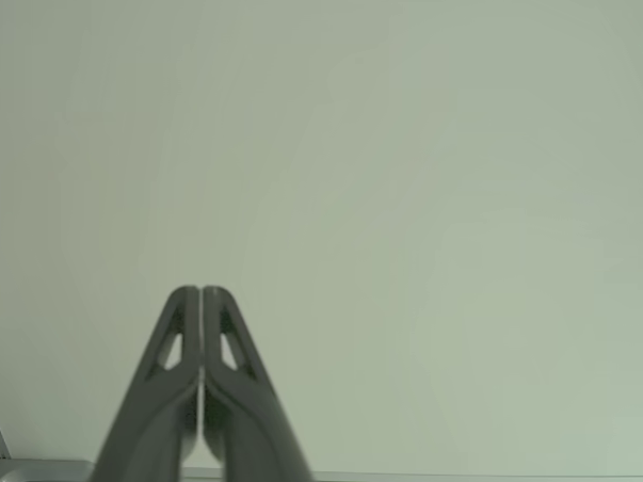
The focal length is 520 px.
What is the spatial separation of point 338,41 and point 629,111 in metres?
0.295

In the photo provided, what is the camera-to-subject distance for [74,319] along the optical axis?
65.6 centimetres

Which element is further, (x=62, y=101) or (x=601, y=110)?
(x=601, y=110)

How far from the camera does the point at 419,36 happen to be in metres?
0.544

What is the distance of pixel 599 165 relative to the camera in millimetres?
626

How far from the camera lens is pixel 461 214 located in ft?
2.101

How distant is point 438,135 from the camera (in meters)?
0.593

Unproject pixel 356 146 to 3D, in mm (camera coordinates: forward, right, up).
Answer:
(590, 35, 100)

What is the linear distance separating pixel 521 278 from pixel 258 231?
31.5 cm

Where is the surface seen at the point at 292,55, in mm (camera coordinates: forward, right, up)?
(538, -30, 184)

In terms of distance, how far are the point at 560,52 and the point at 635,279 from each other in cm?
29.6

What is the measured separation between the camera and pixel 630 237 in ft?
2.205

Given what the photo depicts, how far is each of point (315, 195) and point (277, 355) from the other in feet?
0.782

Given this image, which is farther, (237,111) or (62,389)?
(62,389)

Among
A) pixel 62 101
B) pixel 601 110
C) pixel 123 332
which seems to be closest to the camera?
pixel 62 101

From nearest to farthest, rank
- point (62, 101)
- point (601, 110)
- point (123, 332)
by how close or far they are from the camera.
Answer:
point (62, 101) < point (601, 110) < point (123, 332)

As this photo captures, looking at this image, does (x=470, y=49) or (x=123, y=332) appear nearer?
(x=470, y=49)

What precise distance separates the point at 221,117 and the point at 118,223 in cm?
17.9

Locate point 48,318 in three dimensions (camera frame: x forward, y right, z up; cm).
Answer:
(65.1, -37.0, -10.5)

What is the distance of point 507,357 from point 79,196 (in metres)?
0.586

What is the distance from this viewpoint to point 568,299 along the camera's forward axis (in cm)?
70.9

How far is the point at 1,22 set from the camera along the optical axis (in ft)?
1.572

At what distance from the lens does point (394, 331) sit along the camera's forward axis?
718 mm
